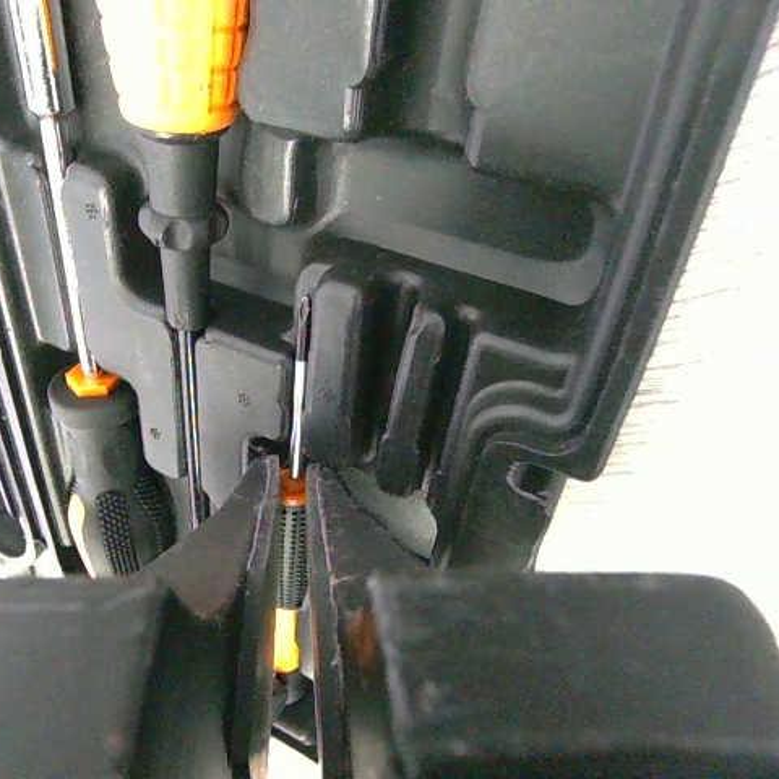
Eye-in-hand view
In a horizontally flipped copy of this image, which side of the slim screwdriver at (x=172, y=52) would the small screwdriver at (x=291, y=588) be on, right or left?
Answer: Left.
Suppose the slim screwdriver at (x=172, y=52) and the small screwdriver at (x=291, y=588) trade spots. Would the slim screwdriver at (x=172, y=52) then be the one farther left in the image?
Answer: No.
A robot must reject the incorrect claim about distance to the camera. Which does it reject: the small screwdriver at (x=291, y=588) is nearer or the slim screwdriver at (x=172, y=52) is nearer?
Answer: The small screwdriver is nearer.
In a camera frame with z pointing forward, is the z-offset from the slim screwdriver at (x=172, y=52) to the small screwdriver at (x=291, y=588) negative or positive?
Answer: Positive.
